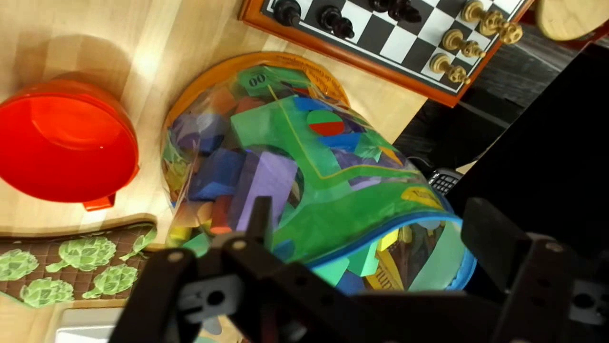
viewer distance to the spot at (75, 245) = 531 mm
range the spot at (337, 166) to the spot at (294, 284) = 207 mm
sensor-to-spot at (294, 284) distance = 88 mm
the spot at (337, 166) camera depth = 291 mm
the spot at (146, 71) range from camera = 421 mm
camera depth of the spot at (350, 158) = 301 mm
